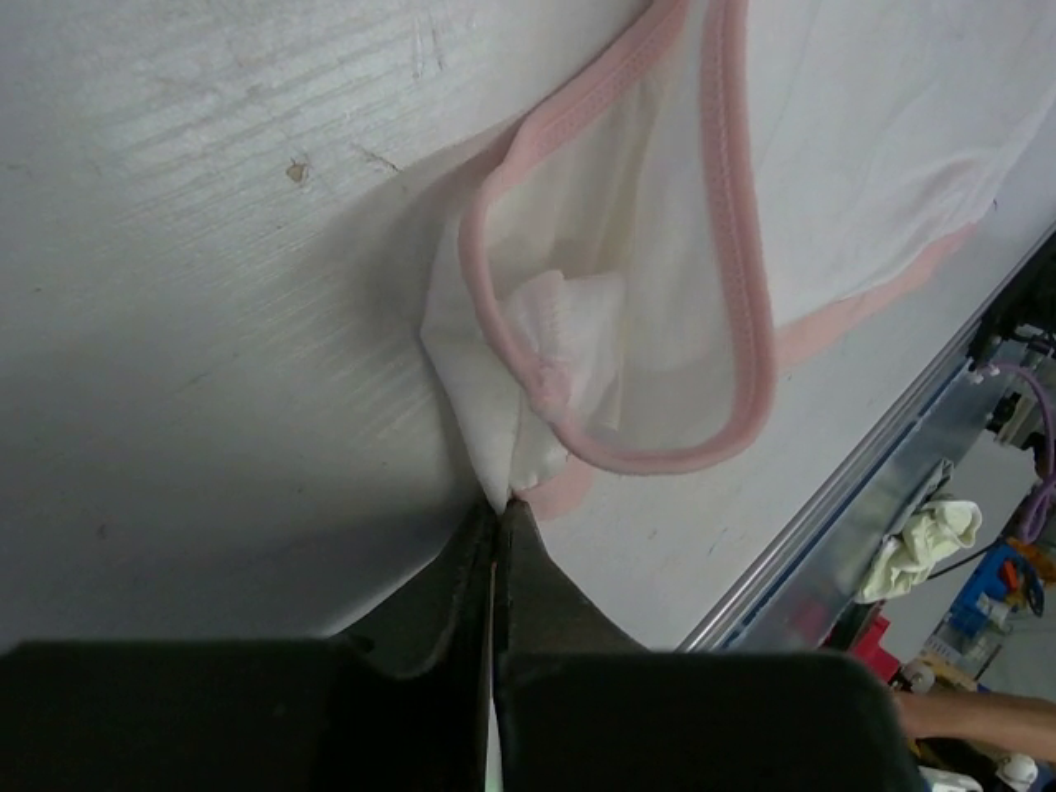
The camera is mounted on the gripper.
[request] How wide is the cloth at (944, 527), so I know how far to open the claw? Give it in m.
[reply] About 0.061 metres across.
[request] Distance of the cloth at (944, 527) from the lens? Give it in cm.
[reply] Estimated at 77.3 centimetres.
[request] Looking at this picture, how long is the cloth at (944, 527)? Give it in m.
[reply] Somewhere around 0.172 metres.
